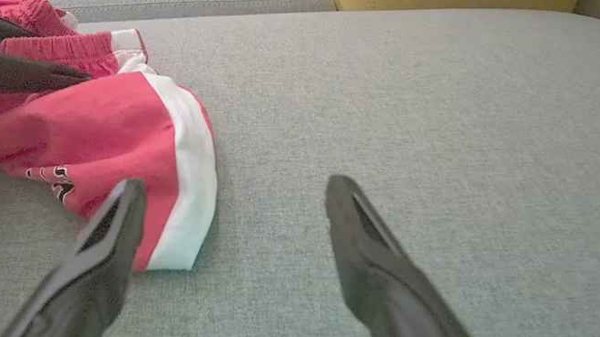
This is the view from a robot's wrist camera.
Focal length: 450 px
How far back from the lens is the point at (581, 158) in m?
0.289
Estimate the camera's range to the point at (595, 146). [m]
0.299
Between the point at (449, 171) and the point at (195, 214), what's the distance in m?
0.147
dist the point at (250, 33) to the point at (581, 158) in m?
0.262
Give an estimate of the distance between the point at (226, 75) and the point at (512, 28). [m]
0.286
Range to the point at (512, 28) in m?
0.447
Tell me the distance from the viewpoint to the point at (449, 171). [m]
0.265
